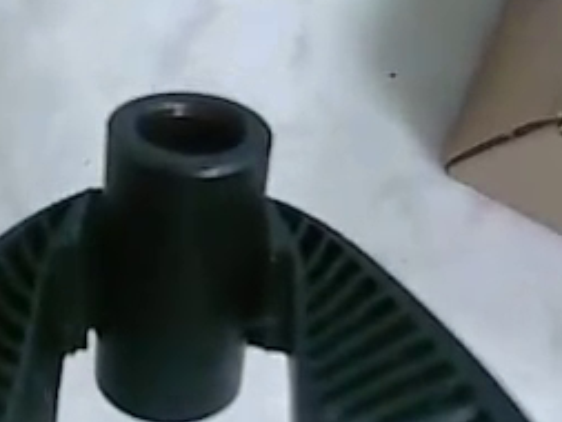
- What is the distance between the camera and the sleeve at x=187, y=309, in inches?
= 4.7
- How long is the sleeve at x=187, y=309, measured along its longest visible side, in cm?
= 4.2
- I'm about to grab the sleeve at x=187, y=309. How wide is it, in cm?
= 2.3
